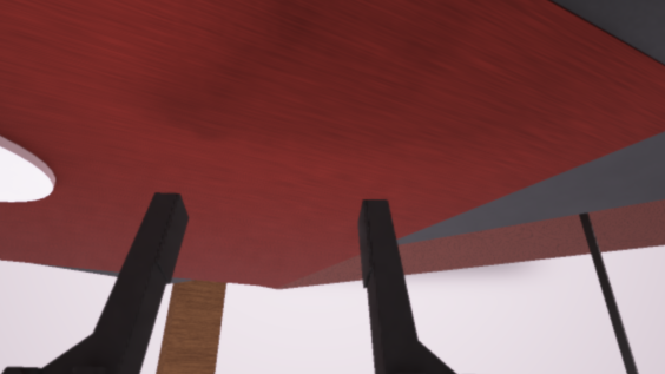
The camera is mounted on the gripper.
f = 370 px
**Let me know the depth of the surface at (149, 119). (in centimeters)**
12.8 cm.

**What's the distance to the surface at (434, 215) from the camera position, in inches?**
The camera is 8.5 in from the surface at (434, 215).

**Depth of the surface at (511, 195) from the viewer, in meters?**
Looks like 0.190 m.

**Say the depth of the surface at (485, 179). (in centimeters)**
17.2 cm or so.

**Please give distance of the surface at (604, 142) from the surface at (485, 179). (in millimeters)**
That's roughly 46 mm.

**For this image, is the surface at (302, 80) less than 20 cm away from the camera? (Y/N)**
Y

